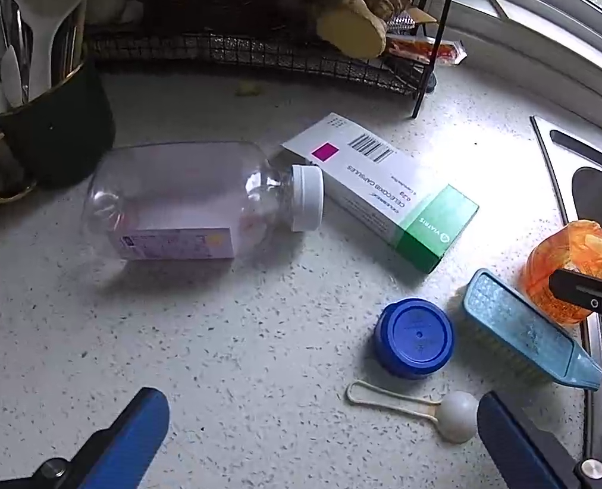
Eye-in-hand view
What's the depth to the point at (298, 278)? Tell me briefly.
Answer:
The estimated depth of the point at (298, 278) from the camera is 221mm.
Does the gap between the lens and the point at (477, 384) exceed 85mm?
Answer:
Yes
Please estimate how far the point at (541, 292) lies from the point at (477, 384). Tell me briefly.
Answer:
The straight-line distance between the point at (541, 292) and the point at (477, 384) is 77mm.
Verify: the point at (425, 4) has smaller depth from the camera than the point at (265, 225).
Answer:
No
